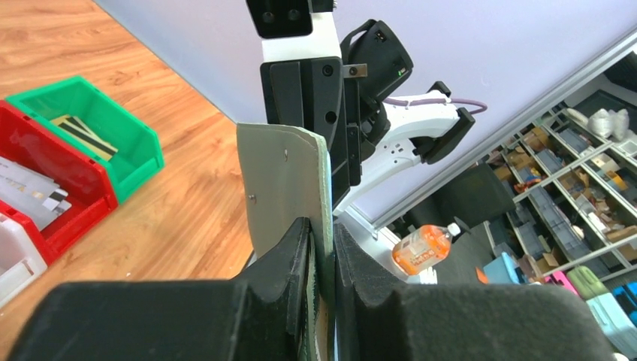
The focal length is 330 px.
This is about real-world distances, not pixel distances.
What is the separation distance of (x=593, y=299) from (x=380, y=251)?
353.0cm

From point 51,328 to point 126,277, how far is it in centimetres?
49.7

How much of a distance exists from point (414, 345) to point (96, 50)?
33.57 inches

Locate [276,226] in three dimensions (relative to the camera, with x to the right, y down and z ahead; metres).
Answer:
(-0.026, 0.024, 0.180)

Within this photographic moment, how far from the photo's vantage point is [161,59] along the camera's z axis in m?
0.88

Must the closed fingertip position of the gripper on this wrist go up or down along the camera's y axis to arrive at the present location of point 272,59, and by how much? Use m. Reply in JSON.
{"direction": "up", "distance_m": 0.106}

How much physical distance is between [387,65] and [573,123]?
6.42 m

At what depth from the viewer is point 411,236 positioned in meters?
0.94

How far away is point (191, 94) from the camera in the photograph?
2.614 ft

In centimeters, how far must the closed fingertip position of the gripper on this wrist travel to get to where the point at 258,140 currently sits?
6.0

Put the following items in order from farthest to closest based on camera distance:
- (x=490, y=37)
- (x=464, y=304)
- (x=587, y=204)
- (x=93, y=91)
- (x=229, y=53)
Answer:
(x=587, y=204) → (x=229, y=53) → (x=490, y=37) → (x=93, y=91) → (x=464, y=304)

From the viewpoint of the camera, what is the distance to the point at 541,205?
180.24 inches

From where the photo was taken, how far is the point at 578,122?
200.74 inches

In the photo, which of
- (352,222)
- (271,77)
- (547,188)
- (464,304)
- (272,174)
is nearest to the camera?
(464,304)

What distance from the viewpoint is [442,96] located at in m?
0.51

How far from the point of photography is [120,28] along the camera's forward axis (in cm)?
76.2

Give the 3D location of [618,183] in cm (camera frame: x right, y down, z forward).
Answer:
(381.8, -1.0, 415.5)

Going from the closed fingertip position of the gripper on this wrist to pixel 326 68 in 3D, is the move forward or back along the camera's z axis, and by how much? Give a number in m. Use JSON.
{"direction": "forward", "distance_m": 0.073}

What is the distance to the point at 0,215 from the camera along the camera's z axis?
0.33 meters

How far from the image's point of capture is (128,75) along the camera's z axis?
68.7 cm

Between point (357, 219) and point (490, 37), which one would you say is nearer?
point (490, 37)

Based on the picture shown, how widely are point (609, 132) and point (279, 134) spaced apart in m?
5.97

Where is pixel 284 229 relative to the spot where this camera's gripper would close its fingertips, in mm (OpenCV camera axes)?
(-20, 6, 22)

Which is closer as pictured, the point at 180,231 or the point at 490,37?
the point at 180,231

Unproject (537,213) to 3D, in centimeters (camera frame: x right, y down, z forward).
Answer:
(310.5, 42.7, 467.9)

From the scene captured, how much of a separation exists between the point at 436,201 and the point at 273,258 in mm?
2891

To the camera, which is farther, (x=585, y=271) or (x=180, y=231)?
(x=585, y=271)
